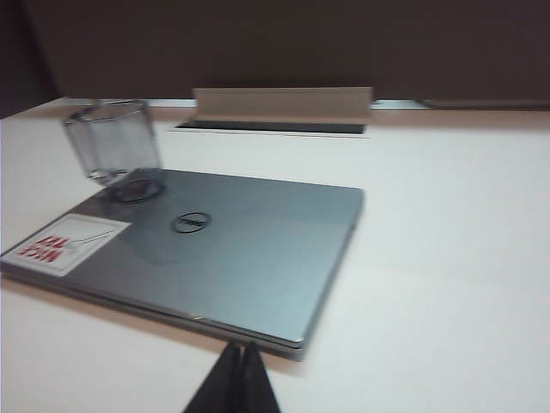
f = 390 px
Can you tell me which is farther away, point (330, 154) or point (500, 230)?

Point (330, 154)

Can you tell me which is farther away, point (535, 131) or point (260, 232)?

Point (535, 131)

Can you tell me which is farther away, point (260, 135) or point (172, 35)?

Point (172, 35)

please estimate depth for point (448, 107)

28.3 in

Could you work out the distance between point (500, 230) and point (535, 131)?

11.7 in

